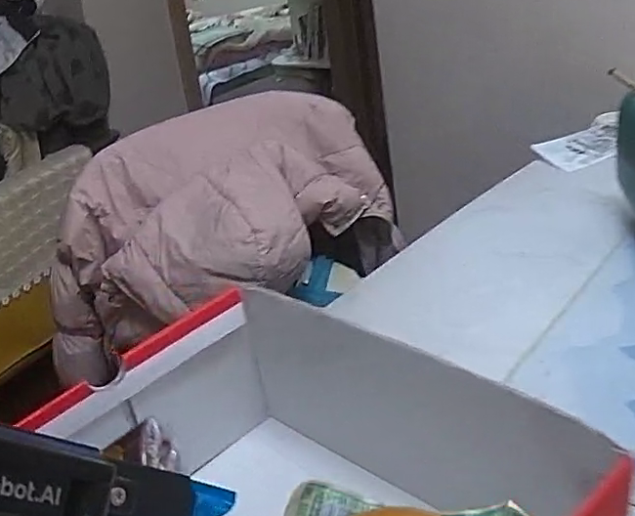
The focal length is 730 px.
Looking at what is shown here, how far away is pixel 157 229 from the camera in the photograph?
107.7 cm

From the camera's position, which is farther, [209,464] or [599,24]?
[599,24]

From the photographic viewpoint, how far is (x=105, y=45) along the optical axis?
1970mm

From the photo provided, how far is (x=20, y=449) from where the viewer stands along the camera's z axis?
0.450 feet

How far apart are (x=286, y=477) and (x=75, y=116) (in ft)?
5.53

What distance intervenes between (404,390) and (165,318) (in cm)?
72.9

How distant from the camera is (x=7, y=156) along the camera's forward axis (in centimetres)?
182.2

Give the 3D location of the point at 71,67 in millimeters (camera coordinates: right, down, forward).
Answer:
(-674, -532, 1869)

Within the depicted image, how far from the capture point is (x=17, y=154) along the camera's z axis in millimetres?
1836

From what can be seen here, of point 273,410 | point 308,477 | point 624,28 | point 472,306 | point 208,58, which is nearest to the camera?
point 308,477

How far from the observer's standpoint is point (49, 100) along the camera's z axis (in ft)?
6.03

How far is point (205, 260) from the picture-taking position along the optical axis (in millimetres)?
1019

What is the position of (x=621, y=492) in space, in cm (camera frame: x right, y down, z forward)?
(12.6, 9.5, 27.1)

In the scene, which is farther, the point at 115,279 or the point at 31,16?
the point at 31,16

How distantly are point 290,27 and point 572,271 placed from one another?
2.97 m

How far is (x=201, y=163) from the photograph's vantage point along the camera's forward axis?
3.708ft

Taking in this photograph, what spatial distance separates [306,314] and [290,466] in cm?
10.6

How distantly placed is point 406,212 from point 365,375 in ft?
3.58

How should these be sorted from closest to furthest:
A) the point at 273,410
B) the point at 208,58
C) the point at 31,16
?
the point at 273,410 → the point at 31,16 → the point at 208,58

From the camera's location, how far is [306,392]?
457mm

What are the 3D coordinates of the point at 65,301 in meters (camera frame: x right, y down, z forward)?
(-0.415, 0.059, 1.150)

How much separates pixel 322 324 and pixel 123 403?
127 millimetres

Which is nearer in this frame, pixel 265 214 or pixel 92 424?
pixel 92 424
